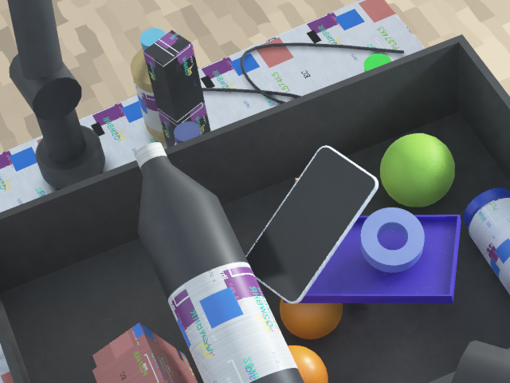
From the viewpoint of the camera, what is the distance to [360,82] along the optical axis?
152.6 cm

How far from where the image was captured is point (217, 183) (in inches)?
61.16

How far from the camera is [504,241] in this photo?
143.0 cm

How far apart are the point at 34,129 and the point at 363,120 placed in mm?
1336

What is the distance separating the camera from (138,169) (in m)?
1.484

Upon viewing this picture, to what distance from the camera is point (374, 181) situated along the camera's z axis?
54.16 inches

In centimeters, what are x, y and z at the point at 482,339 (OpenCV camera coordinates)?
(23.9, 15.5, 142.9)

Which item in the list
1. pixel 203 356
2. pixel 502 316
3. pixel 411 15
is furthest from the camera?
pixel 411 15

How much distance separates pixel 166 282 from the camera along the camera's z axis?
4.352 ft

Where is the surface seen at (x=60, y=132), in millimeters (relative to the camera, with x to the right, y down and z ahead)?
(-225, -68, 1572)

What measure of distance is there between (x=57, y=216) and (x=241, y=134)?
0.221 m

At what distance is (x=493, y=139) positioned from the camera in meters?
1.553

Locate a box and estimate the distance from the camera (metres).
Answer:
(176,84), 1.503 metres

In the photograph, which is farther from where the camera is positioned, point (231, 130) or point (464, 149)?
point (464, 149)

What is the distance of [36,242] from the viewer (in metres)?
1.504

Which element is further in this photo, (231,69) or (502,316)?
(231,69)

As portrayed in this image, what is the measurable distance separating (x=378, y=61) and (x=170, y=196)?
0.430 m

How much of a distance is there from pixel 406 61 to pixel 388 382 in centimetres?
36.7
